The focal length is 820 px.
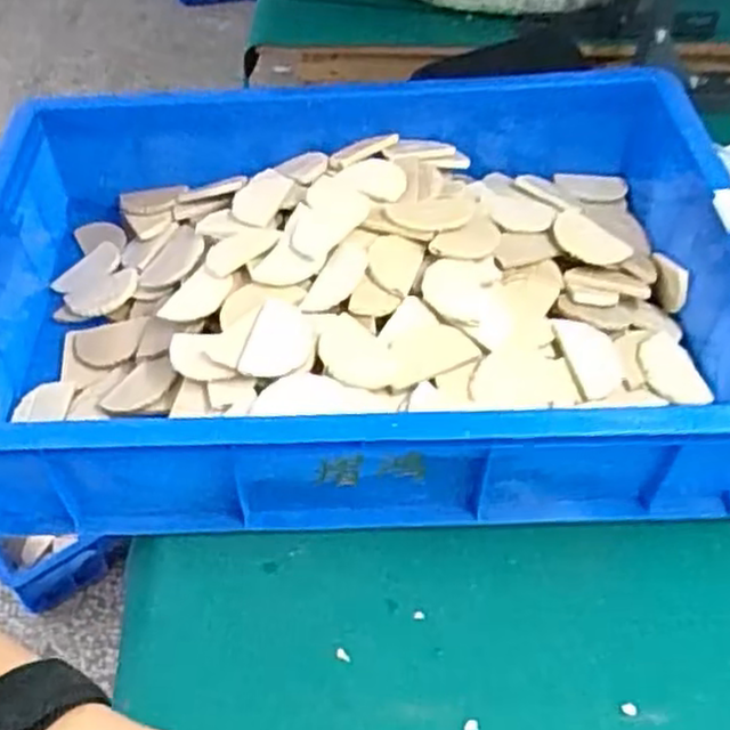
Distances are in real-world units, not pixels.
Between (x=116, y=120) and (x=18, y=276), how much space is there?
17.4cm

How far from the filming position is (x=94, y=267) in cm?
75.6

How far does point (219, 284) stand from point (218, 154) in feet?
0.628

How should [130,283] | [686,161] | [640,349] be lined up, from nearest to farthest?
[640,349] < [130,283] < [686,161]

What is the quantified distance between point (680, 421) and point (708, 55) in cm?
79.2

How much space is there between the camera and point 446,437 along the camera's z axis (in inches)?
19.51

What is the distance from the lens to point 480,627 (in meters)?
0.530

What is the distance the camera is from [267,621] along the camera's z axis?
21.00 inches

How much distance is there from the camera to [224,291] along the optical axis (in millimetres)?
661

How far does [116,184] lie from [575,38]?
703 mm

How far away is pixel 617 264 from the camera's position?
2.345ft

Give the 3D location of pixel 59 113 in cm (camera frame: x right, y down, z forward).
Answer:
(-28.5, -23.3, 76.0)

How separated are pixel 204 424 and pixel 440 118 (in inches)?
17.62

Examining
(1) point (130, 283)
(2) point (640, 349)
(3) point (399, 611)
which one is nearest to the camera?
(3) point (399, 611)

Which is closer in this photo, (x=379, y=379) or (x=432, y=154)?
(x=379, y=379)

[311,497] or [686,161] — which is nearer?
[311,497]

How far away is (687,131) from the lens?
0.799 metres

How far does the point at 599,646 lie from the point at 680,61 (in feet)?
2.843

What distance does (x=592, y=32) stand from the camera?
116.4 centimetres

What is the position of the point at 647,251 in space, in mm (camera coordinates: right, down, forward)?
(257, -103, 774)

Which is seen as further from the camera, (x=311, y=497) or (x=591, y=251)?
(x=591, y=251)

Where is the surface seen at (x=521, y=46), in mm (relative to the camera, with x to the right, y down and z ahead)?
(218, -448, 1192)

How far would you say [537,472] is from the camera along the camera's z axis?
22.66 inches
